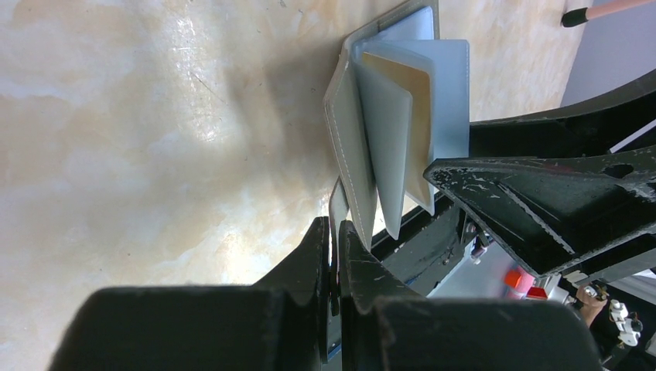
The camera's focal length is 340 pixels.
Range to the spot at pixel (414, 95)?
A) 0.165 meters
B) 0.347 meters
=> A) 0.165 meters
distance camera the spot at pixel (0, 147)
A) 0.490 meters
B) 0.225 meters
C) 0.103 meters
D) 1.069 meters
=> C) 0.103 meters
What distance is there between the spot at pixel (544, 254) and the spot at pixel (45, 302)?
A) 0.409 meters
B) 0.225 meters
=> B) 0.225 meters
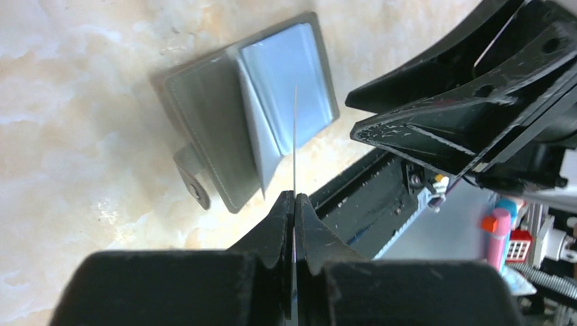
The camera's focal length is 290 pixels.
Range to the spot at pixel (393, 138)?
A) 0.195 meters
B) 0.809 meters
C) 0.397 meters
=> A) 0.195 meters
distance camera the spot at pixel (486, 109)
A) 0.079 meters
B) 0.174 meters
=> B) 0.174 meters
What distance is there between the spot at pixel (448, 60) and the spot at pixel (393, 138)?
A) 0.065 meters
B) 0.118 meters
C) 0.214 meters
=> A) 0.065 meters
